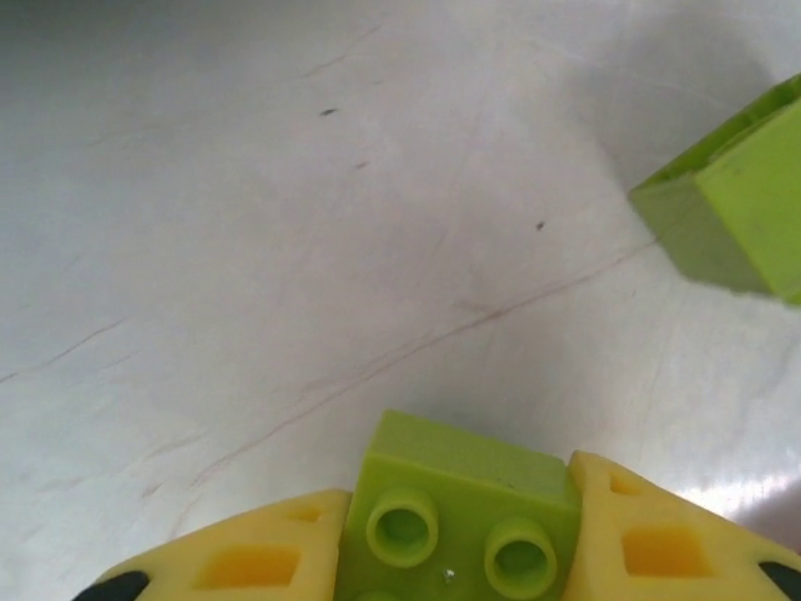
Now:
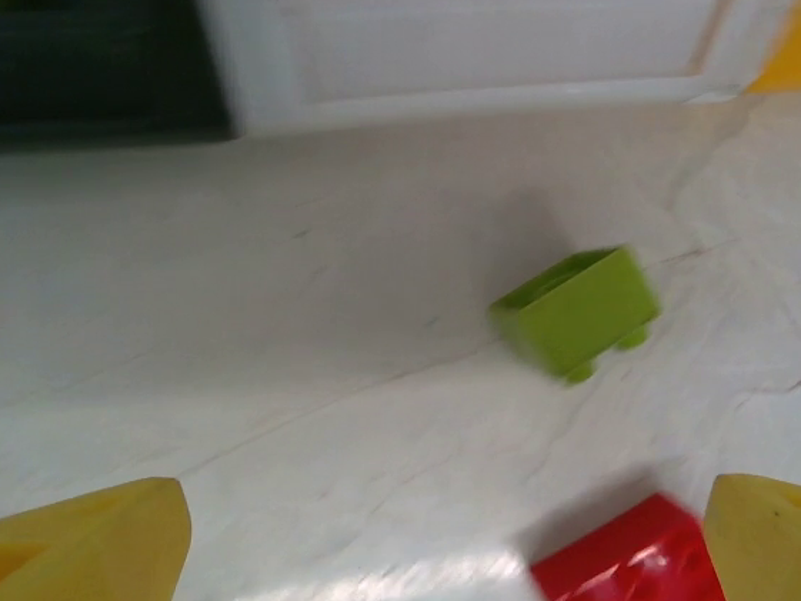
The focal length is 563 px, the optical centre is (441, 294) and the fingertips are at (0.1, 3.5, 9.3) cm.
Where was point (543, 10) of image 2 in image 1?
out of view
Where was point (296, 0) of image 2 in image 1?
out of view
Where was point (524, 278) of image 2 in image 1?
[695, 135]
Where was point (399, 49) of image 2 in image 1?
out of view
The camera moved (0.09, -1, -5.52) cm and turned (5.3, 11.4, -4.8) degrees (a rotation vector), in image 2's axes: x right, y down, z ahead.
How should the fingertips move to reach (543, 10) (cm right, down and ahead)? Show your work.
In image 1: out of view, so can't triangulate
Depth by eye ≈ 11.5 cm
Right of the camera = (x - centre x) * depth / focal length = (543 - 441) * 11.5 / 563 = 2.1 cm
Down from the camera = (y - centre y) * depth / focal length = (10 - 294) * 11.5 / 563 = -5.8 cm
Offset = (right, down, depth) - fingertips = (2.1, -5.8, 11.5) - (0.1, 3.5, 9.3) = (2.0, -9.3, 2.2) cm
If I closed now, would that point be between the fingertips? no
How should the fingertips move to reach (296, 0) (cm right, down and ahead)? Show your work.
In image 1: out of view, so can't triangulate
Depth by eye ≈ 10.4 cm
Right of the camera = (x - centre x) * depth / focal length = (296 - 441) * 10.4 / 563 = -2.7 cm
Down from the camera = (y - centre y) * depth / focal length = (0 - 294) * 10.4 / 563 = -5.4 cm
Offset = (right, down, depth) - fingertips = (-2.7, -5.4, 10.4) - (0.1, 3.5, 9.3) = (-2.8, -8.9, 1.1) cm
If I closed now, would that point be between the fingertips? no
